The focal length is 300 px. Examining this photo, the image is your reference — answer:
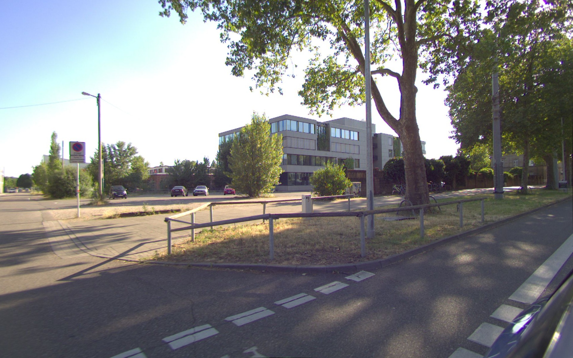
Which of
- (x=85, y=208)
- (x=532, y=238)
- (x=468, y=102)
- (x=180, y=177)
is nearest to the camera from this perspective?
(x=532, y=238)

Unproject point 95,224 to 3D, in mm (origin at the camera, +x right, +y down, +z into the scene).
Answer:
(-6910, 1739, 10911)

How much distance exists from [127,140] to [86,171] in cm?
1174

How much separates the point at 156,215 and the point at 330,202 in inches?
395

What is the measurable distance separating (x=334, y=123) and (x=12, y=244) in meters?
73.5

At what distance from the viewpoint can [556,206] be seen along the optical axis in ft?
49.1

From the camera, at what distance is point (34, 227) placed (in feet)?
34.1

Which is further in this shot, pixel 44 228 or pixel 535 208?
pixel 535 208

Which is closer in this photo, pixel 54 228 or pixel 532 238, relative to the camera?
pixel 532 238

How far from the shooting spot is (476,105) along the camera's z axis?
27.5 m

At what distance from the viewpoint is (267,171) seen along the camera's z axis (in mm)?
34135

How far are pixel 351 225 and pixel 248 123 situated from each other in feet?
93.4

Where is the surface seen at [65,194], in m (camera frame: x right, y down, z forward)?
(-30.70, 2.64, 41.89)

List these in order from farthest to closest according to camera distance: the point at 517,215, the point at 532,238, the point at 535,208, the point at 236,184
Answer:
1. the point at 236,184
2. the point at 535,208
3. the point at 517,215
4. the point at 532,238

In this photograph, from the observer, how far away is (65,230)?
9.78m

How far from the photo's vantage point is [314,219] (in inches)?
415

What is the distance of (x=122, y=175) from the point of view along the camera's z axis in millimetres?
53311

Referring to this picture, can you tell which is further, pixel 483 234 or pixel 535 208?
pixel 535 208

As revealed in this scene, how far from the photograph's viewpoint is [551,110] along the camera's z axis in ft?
72.0

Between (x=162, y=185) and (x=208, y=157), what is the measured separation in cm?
1164

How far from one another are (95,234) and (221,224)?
12.5 feet

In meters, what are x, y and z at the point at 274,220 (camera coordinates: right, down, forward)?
(-0.27, 1.51, 10.24)

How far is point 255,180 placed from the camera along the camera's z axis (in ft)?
106
